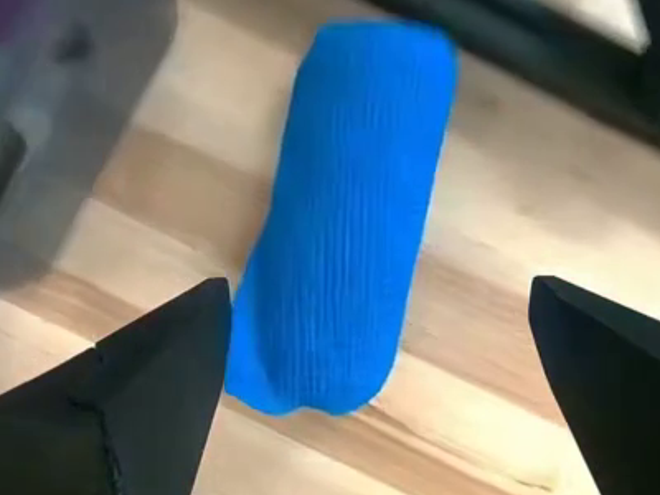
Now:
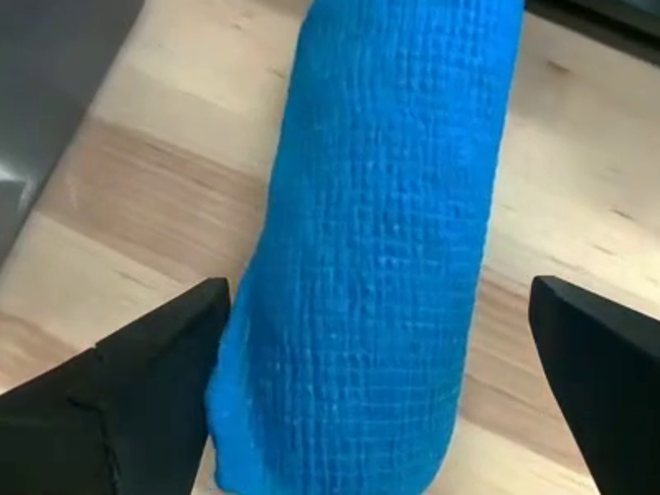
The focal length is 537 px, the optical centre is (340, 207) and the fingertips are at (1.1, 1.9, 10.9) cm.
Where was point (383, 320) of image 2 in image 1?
[348, 286]
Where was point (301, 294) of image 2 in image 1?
[292, 266]
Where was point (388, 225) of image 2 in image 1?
[355, 224]
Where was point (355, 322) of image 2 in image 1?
[328, 287]
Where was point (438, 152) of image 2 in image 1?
[393, 176]
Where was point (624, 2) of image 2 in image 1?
[533, 66]
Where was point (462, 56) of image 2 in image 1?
[413, 110]
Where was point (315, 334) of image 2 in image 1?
[301, 293]
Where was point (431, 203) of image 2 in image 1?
[387, 210]
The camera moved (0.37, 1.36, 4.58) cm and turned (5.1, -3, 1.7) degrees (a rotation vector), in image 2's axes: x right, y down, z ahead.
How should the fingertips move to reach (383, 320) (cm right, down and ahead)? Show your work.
Match in image 1: (348, 286)
Lens distortion: small
Corrected for the turn = (348, 286) rotated by (-5.1, 3, -1.7) degrees = (380, 335)
Parallax in y = 335 − 320 = 15 px
Pixels from centre = 335 − 207 = 128 px
Depth = (focal length × move down − pixels from centre × move ahead) ÷ parallax = (537 × 1.36 − 128 × 4.58) ÷ 15 = (730.32 − 586.24) ÷ 15 = 144.08 ÷ 15 = 9.6 cm
Right of the camera = (x − centre x) × depth ÷ focal length = (383 − 340) × 9.6 ÷ 537 = 0.8 cm
Down from the camera = (y − centre y) × depth ÷ focal length = (320 − 207) × 9.6 ÷ 537 = 2.0 cm
Offset = (right, down, depth) − fingertips = (0.8, 2.0, 9.6) − (1.1, 1.9, 10.9) = (-0.3, 0.1, -1.3) cm
Between the fingers? yes
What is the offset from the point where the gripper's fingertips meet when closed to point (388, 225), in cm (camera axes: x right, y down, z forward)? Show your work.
Match in image 1: (355, 224)
Lens distortion: small
Corrected for the turn = (355, 224) rotated by (-5.1, 3, -1.7) degrees = (385, 271)
Parallax in y = 271 − 225 = 46 px
Pixels from centre = 271 − 207 = 64 px
Depth = (focal length × move down − pixels from centre × move ahead) ÷ parallax = (537 × 1.36 − 64 × 4.58) ÷ 46 = (730.32 − 293.12) ÷ 46 = 437.2 ÷ 46 = 9.5 cm
Right of the camera = (x − centre x) × depth ÷ focal length = (388 − 340) × 9.5 ÷ 537 = 0.8 cm
Down from the camera = (y − centre y) × depth ÷ focal length = (225 − 207) × 9.5 ÷ 537 = 0.3 cm
Offset = (right, down, depth) − fingertips = (0.8, 0.3, 9.5) − (1.1, 1.9, 10.9) = (-0.3, -1.6, -1.4) cm
Between the fingers? no
